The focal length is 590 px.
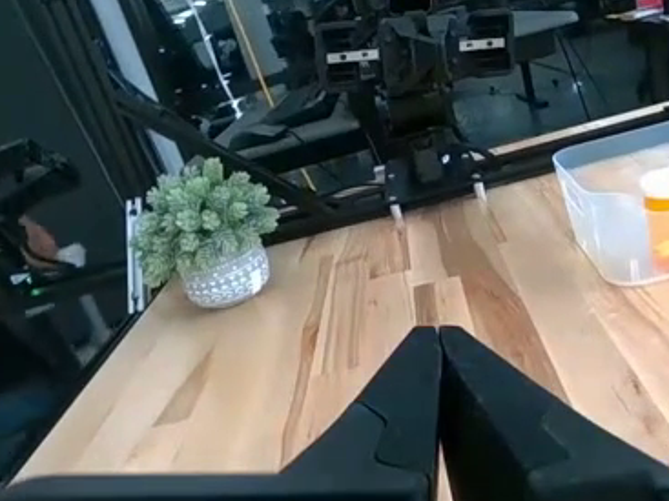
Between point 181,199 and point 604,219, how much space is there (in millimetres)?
376

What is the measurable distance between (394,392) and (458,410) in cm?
1.3

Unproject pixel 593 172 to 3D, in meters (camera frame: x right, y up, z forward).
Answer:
(0.263, 0.080, 0.573)

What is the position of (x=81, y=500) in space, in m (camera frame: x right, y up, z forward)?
(-0.015, -0.015, 0.036)

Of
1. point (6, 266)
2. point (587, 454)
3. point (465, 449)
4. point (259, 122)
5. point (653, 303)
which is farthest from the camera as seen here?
point (259, 122)

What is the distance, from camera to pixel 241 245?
1.923ft

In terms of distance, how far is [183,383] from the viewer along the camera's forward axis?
1.649 ft

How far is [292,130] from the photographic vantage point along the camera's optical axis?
3.751 feet

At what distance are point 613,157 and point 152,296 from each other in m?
0.53

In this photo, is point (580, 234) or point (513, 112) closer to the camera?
point (580, 234)

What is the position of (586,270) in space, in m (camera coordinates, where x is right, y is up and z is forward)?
(0.206, -0.016, 0.463)

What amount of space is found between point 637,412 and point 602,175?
33.1 cm

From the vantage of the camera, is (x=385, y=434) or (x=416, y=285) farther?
(x=416, y=285)

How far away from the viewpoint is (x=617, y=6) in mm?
2602

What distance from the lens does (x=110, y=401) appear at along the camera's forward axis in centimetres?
51.2

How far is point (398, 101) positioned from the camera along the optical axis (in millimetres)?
699

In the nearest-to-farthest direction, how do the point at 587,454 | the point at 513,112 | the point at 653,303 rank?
the point at 587,454 → the point at 653,303 → the point at 513,112

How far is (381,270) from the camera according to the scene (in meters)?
0.59

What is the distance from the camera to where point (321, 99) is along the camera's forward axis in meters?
1.20

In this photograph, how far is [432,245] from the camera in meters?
0.61

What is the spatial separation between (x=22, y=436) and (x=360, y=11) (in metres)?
0.47

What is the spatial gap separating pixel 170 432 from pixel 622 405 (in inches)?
12.24

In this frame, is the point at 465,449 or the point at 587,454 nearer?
the point at 587,454
